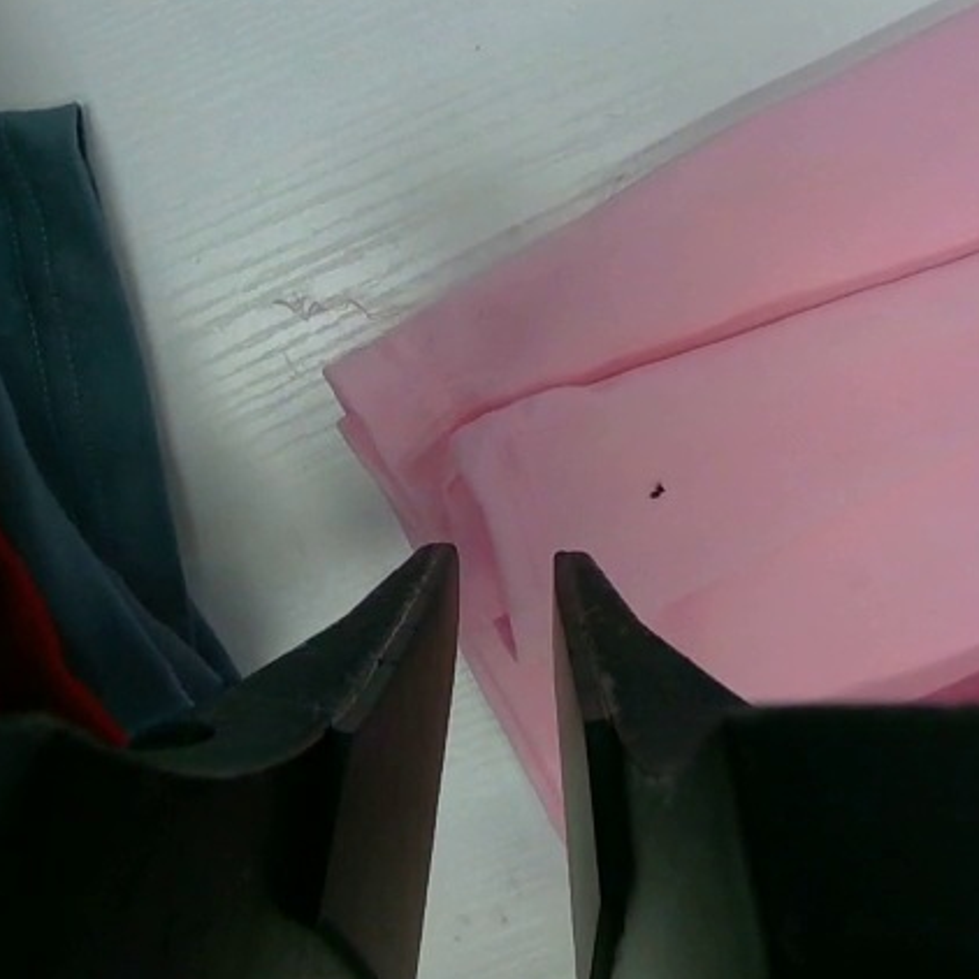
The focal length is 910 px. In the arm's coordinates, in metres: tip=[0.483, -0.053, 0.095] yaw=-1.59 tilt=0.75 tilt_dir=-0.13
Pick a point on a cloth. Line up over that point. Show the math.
Cloth: at (896, 390)
Going straight down, the gripper lands at: (489, 500)
Error right in the image ≈ 0.099 m
Error up in the image ≈ 0.025 m
Image right, in the arm's axes = (cos(yaw), sin(yaw)) = (cos(-1.59), sin(-1.59)) = (-0.019, -1.000)
Image up, in the arm's axes = (-sin(yaw), cos(yaw)) = (1.000, -0.019)
Move = error right × image right + error up × image up = 0.099 × (-0.019, -1.000) + 0.025 × (1.000, -0.019) = (0.023, -0.099) m
Target = tip + move = (0.483, -0.053) + (0.023, -0.099) = (0.506, -0.152) m
Length of the move = √(0.023² + (-0.099)²) = 0.102 m
Lined up before moving (within 0.02 m)? 0.102 ≥ 0.02, so no
